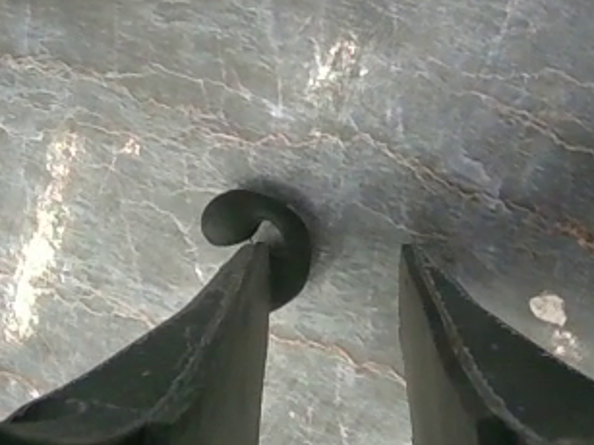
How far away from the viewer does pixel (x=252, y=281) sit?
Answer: 0.126 metres.
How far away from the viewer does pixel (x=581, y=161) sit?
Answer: 0.129 metres.
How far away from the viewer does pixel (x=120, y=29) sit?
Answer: 0.165 metres.
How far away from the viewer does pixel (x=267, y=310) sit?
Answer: 0.146 metres.
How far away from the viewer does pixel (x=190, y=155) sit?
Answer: 0.169 metres.
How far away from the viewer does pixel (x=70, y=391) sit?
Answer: 0.084 metres.
